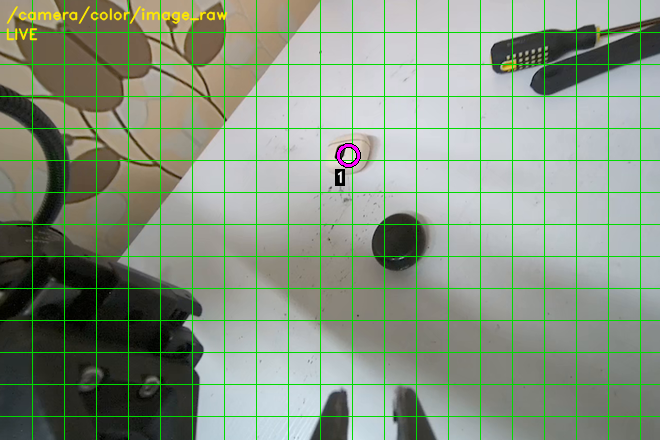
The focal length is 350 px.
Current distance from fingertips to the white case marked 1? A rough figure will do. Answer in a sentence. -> Measured at the fingertips, my distance to the white case marked 1 is 30 cm.
